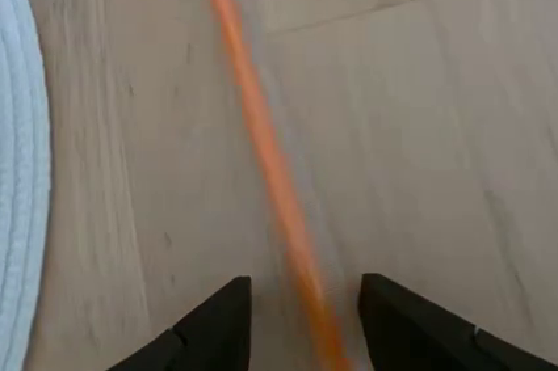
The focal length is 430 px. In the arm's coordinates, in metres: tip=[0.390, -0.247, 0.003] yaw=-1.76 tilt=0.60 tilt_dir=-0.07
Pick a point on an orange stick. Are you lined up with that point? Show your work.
Orange stick: at (255, 104)
Where the gripper would land if it went straight down: (305, 290)
Error right in the picture ~ -0.014 m
Error up in the picture ~ 0.051 m
Picture right, in the arm's axes = (cos(yaw), sin(yaw)) = (cos(-1.76), sin(-1.76)) = (-0.188, -0.982)
Picture up, in the arm's axes = (-sin(yaw), cos(yaw)) = (0.982, -0.188)
Move = error right * picture right + error up * picture up = -0.014 * (-0.188, -0.982) + 0.051 * (0.982, -0.188) = (0.053, 0.004) m
Goal = tip + move = (0.390, -0.247) + (0.053, 0.004) = (0.443, -0.243) m
Length of the move = sqrt(0.053**2 + 0.004**2) = 0.053 m
Lined up (within 0.02 m)? 0.053 >= 0.02, so no
